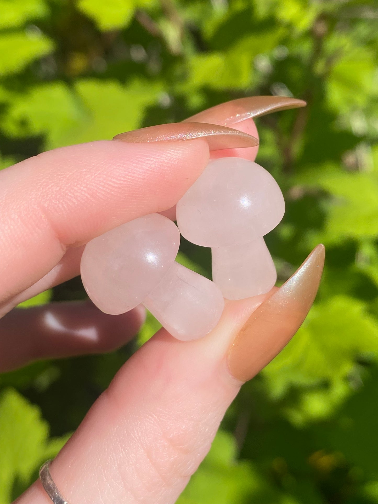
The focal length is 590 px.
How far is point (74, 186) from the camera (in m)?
0.086
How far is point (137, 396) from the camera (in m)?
0.086
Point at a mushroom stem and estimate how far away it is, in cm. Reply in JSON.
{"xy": [185, 303], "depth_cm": 8.9}
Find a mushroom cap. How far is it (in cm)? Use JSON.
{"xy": [230, 204], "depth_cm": 8.6}
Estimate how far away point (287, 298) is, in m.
0.086
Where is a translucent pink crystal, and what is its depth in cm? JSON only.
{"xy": [150, 277], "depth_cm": 8.5}
